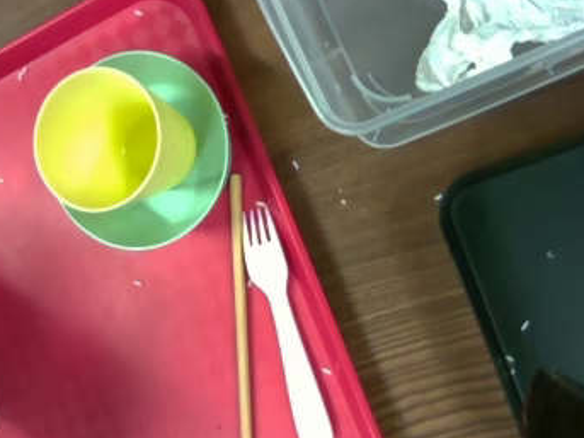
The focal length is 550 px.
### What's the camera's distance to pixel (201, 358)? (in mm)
375

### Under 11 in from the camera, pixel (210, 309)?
no

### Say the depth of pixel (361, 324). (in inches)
14.0

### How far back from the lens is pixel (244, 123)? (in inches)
13.8

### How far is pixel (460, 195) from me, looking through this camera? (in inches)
13.3

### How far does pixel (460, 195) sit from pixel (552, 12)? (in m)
0.112

